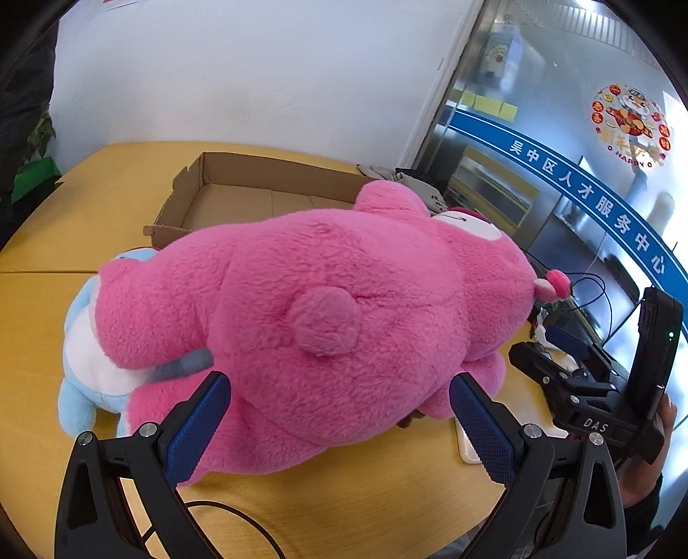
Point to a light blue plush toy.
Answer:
[82, 366]

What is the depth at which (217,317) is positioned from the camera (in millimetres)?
128

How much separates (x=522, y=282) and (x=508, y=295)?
0.065 feet

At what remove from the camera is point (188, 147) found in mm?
723

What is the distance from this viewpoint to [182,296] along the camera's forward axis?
0.127 metres

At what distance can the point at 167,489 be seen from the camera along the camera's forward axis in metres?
0.041

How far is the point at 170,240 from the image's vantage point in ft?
0.914

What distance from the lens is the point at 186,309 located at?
128 millimetres

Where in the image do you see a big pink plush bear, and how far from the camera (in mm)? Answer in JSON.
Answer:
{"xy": [327, 318], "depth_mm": 114}

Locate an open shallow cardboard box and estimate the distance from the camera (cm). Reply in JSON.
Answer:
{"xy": [241, 198], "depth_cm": 51.5}

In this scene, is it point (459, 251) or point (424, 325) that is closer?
point (424, 325)

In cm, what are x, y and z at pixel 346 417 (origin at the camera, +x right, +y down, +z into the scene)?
(0.4, 6.0, 12.2)

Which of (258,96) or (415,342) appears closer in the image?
(415,342)

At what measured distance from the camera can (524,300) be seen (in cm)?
16.1

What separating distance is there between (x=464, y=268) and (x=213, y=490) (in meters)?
0.270

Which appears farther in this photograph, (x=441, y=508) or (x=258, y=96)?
(x=258, y=96)

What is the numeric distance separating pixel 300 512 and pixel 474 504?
0.671ft

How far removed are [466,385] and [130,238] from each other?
0.494 metres

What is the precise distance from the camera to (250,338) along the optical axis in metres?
0.122

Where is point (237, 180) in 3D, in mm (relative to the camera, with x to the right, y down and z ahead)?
(-236, -269, 543)
